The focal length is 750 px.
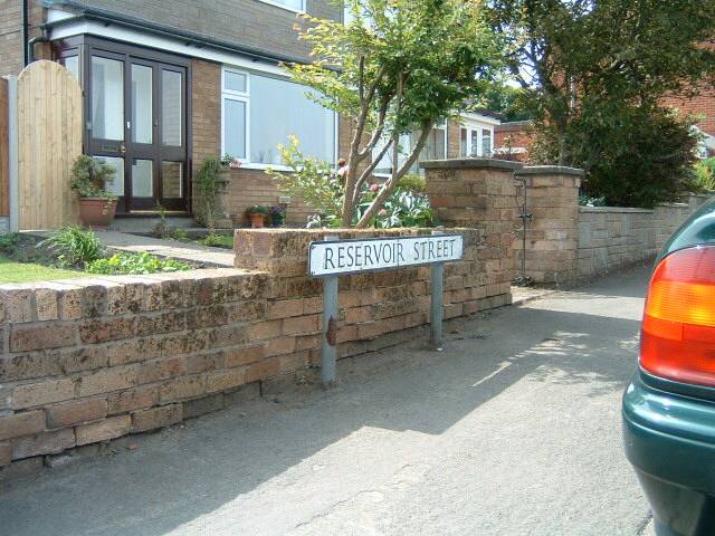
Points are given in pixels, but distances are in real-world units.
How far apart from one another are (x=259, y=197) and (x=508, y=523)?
1052 centimetres

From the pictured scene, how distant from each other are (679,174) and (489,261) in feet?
26.1

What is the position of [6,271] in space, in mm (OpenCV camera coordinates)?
(-2996, 33, 6387)

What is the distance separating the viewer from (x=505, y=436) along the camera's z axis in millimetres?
4223

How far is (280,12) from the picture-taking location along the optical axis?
14367 millimetres

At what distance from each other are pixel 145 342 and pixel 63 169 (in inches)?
253

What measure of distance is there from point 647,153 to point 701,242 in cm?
1249

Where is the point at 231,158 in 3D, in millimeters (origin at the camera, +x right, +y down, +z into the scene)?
(-2105, -1843, 12547)

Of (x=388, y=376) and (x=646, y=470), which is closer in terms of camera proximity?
(x=646, y=470)

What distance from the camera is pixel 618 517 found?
10.6ft

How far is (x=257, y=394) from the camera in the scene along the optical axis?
4.82 metres

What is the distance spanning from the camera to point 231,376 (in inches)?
181

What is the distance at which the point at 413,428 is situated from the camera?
4.35m

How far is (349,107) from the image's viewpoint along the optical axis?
7469 mm

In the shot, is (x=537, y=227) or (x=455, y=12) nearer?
(x=455, y=12)

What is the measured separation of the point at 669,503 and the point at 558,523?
45.1 inches

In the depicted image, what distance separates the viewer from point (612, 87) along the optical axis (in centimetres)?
1166

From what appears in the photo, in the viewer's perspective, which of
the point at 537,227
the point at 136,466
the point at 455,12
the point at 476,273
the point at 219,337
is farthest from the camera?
the point at 537,227

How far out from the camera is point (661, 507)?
7.07ft

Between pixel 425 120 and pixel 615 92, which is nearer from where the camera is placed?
pixel 425 120

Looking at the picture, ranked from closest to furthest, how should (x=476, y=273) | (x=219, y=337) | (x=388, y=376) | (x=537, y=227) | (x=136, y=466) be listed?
(x=136, y=466) < (x=219, y=337) < (x=388, y=376) < (x=476, y=273) < (x=537, y=227)

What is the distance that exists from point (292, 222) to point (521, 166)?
5.99m

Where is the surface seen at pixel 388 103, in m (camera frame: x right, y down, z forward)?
(0.30, -1.59, 7.22)
